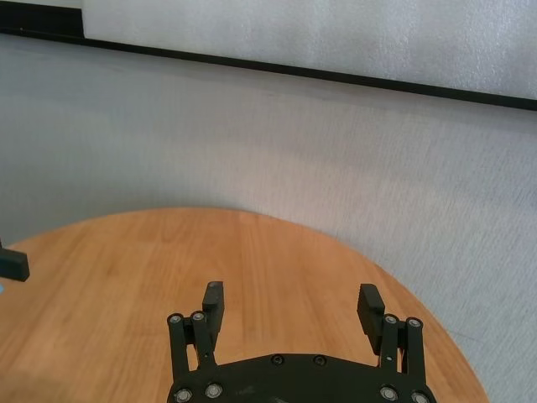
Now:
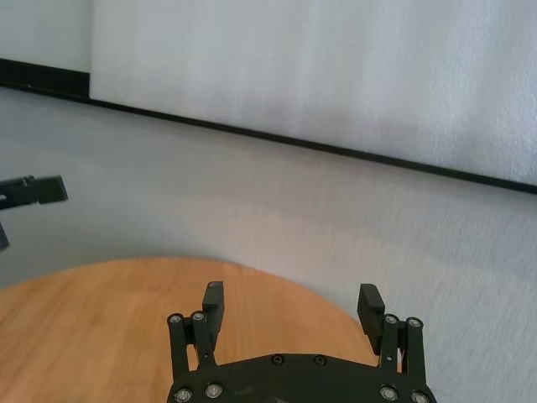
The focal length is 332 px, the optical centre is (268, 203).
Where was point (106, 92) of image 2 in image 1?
[101, 30]
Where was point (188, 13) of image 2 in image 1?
out of view
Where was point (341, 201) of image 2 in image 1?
[365, 140]
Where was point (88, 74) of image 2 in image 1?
[80, 10]
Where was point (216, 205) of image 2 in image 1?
[228, 150]
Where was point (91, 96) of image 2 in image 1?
[85, 36]
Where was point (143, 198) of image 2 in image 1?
[152, 147]
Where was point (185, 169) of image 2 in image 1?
[193, 112]
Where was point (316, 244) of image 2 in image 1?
[337, 188]
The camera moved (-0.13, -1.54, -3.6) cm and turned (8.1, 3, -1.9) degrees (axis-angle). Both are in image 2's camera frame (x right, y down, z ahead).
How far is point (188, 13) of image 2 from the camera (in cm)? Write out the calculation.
Same point in image 1: out of view, so can't triangulate
Estimated depth ≈ 50.0 cm
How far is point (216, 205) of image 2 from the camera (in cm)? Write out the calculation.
Same point in image 1: (228, 150)
Lens distortion: small
Without the rotation = (228, 150) rotated by (-8.1, -3, 1.9) degrees = (212, 196)
Parallax in y = 196 - 205 = -9 px, too small to triangulate
Estimated depth ≈ 60.3 cm
